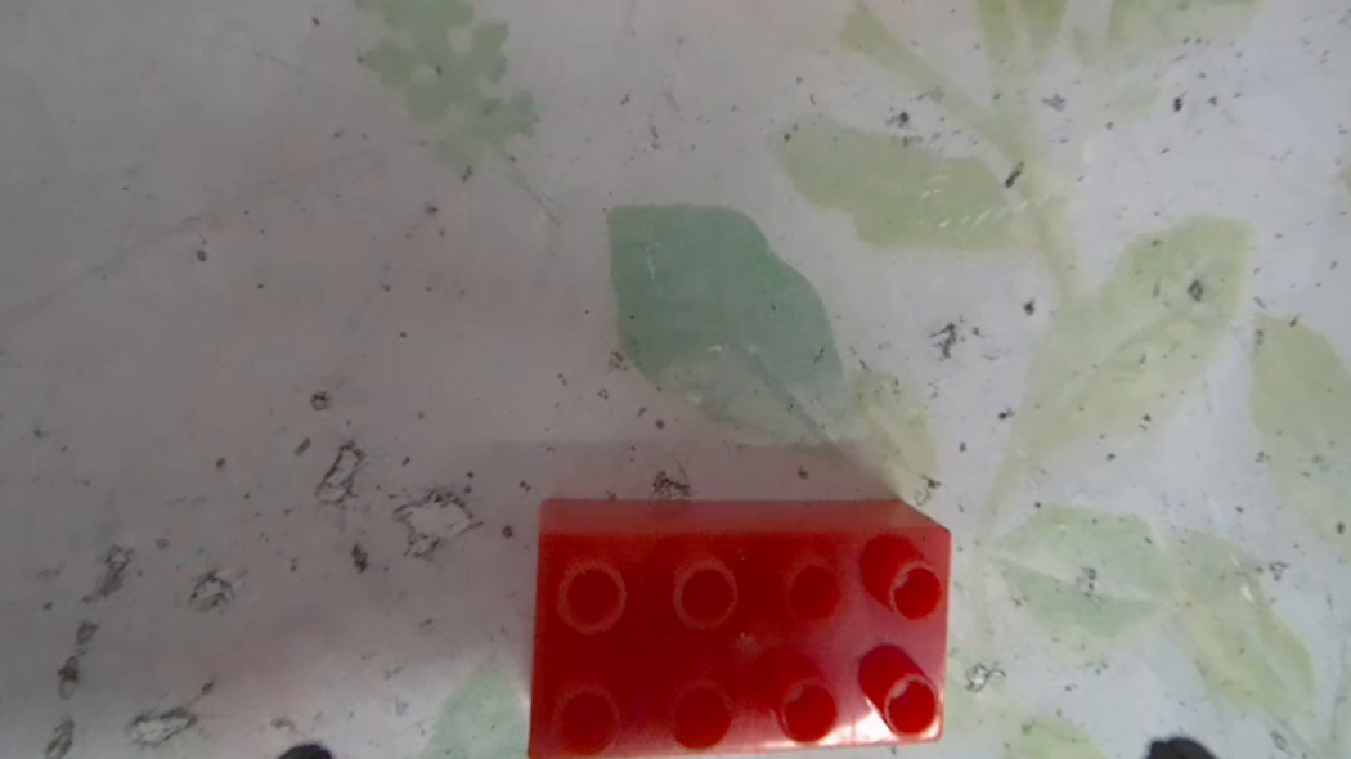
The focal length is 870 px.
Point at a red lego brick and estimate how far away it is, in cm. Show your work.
Pixel: (731, 625)
Endpoints: (536, 630), (946, 632)
Size in pixels = sqrt((946 - 536)^2 + (632 - 630)^2) = 410 px
Real size ≈ 6.3 cm
Depth = focal length * real size / size in pixels = 870 * 6.3 / 410 = 13.4 cm
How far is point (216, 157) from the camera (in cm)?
13.3
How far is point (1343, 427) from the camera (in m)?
0.17
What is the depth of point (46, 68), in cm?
12.8
